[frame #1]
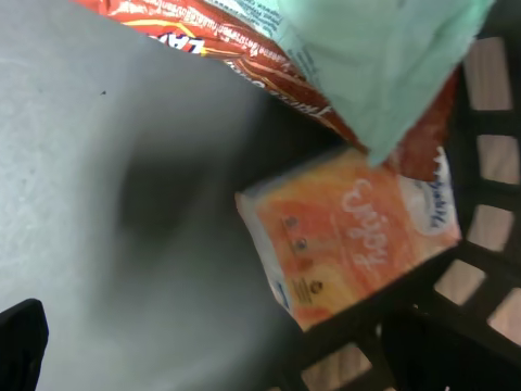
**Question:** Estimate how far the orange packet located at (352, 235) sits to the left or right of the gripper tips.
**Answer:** 0.050 meters right

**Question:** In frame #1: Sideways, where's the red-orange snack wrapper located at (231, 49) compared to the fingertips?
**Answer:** 0.007 meters right

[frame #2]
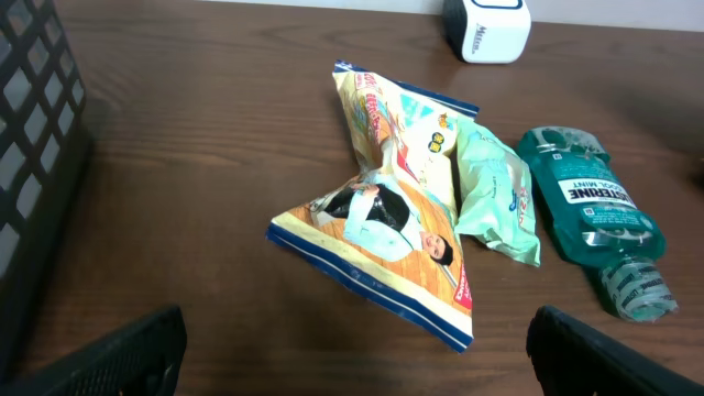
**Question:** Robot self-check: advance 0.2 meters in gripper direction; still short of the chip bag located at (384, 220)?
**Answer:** no

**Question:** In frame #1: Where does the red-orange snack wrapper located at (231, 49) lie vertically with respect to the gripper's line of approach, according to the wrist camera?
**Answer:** 0.065 meters up

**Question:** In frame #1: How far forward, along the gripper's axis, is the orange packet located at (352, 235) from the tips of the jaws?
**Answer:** 0.033 meters

